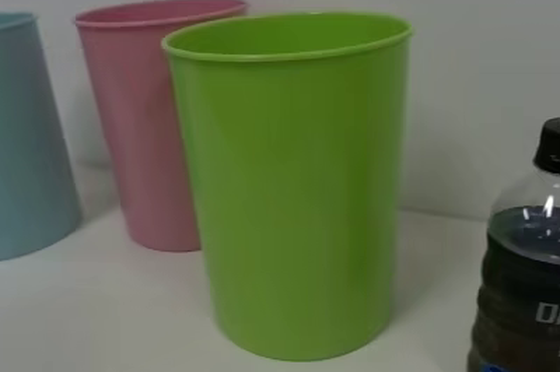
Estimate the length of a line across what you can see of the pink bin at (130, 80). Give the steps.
Actual span ≈ 26.3 cm
Edges: (159, 1), (170, 251)
Span in the image = √((170 − 159)² + (251 − 1)²) = 250 px
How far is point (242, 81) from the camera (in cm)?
29.8
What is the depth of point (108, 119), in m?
0.499
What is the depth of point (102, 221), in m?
0.623
